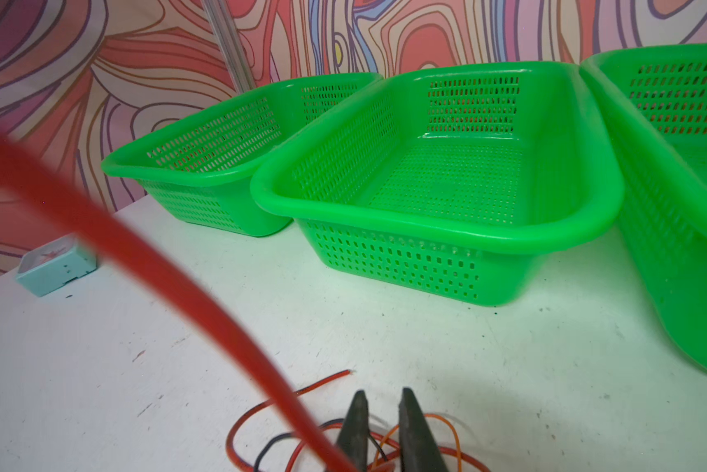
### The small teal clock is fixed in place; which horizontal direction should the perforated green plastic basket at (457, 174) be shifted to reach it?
Left

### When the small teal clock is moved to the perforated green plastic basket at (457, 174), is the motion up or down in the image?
Up

